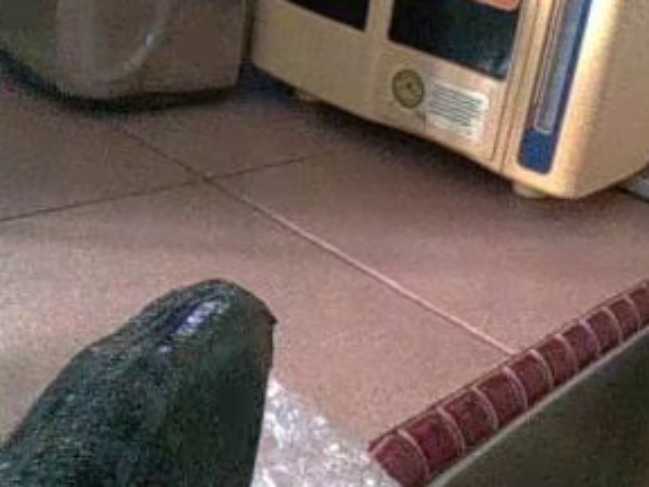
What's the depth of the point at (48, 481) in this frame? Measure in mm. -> It's roughly 65 mm from the lens.
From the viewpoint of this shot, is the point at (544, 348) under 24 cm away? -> Nope.
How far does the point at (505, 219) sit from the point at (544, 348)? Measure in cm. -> Roughly 11.1 cm.
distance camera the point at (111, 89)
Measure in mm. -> About 469 mm from the camera.
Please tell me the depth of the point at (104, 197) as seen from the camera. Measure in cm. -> Approximately 39.8 cm.
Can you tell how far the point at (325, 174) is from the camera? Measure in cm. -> Roughly 45.0 cm.
